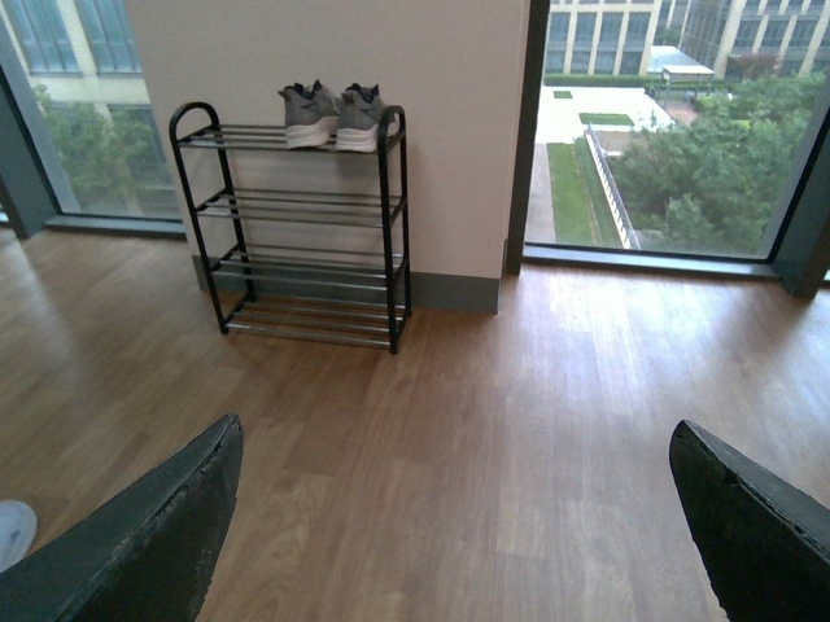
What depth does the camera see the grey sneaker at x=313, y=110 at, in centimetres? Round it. 105
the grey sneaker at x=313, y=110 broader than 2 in yes
